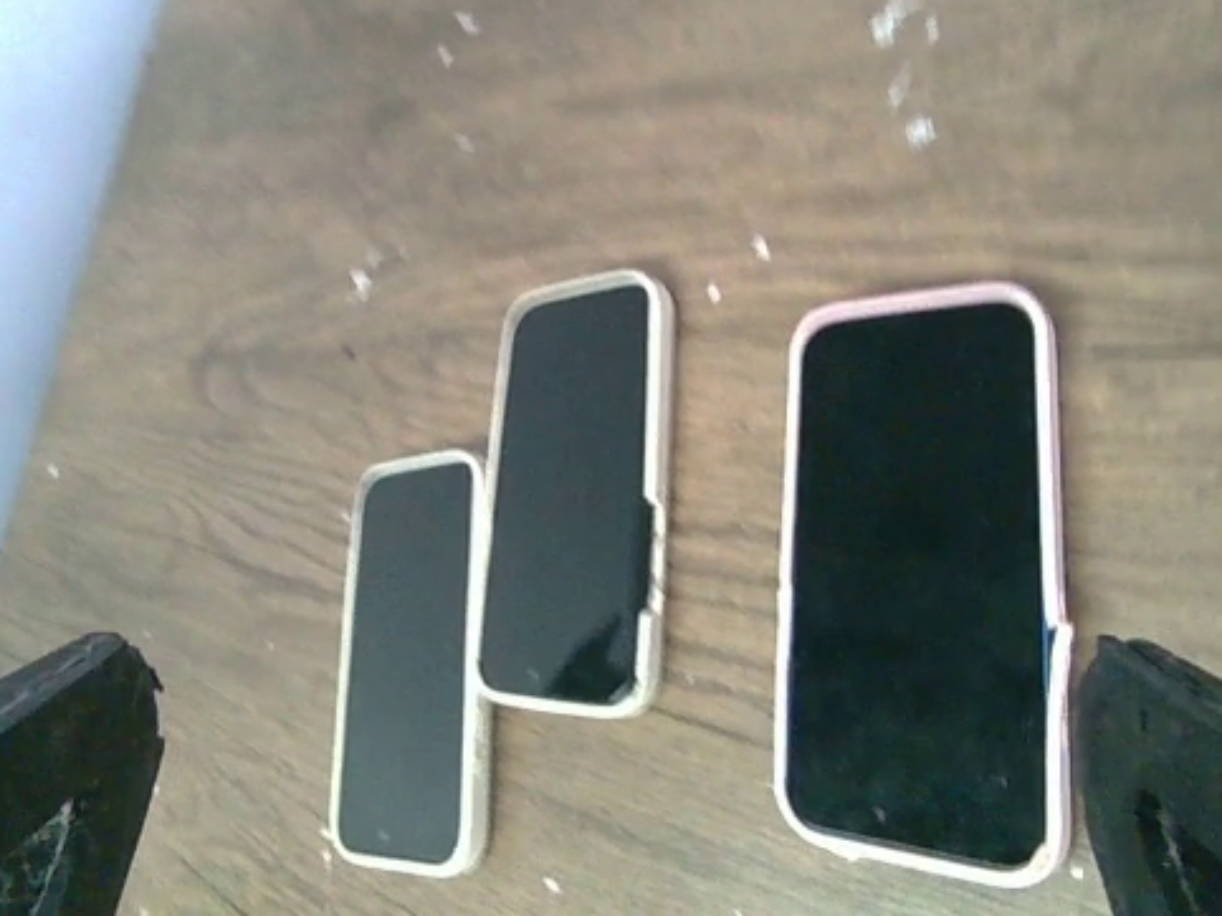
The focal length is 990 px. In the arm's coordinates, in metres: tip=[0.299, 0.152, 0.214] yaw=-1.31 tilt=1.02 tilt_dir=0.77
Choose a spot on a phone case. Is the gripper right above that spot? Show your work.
Phone case: at (977, 292)
Going straight down, the gripper lands at: (1114, 735)
Offset right in the image ≈ -0.012 m
Offset up in the image ≈ 0.117 m
Image right, in the arm's axes = (cos(yaw), sin(yaw)) = (cos(-1.31), sin(-1.31)) = (0.258, -0.966)
Image up, in the arm's axes = (-sin(yaw), cos(yaw)) = (0.966, 0.258)
Move = offset right * image right + offset up * image up = -0.012 * (0.258, -0.966) + 0.117 * (0.966, 0.258) = (0.110, 0.042) m
New position = tip + move = (0.299, 0.152) + (0.110, 0.042) = (0.409, 0.194) m
Length of the move = sqrt(0.110^2 + 0.042^2) = 0.118 m
Lined up (within 0.02 m)? 0.118 >= 0.02, so no
